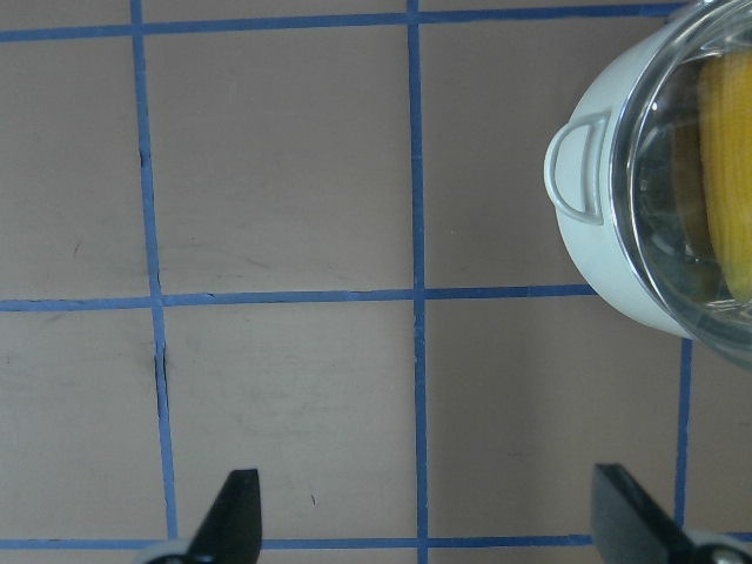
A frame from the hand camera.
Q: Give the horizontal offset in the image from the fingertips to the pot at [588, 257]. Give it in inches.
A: Right: 5.9 inches
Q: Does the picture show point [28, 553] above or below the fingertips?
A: Below
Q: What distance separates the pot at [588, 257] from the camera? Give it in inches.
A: 16.7 inches
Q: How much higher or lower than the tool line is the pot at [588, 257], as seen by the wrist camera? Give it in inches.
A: Up: 2.0 inches
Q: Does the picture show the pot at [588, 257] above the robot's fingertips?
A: Yes
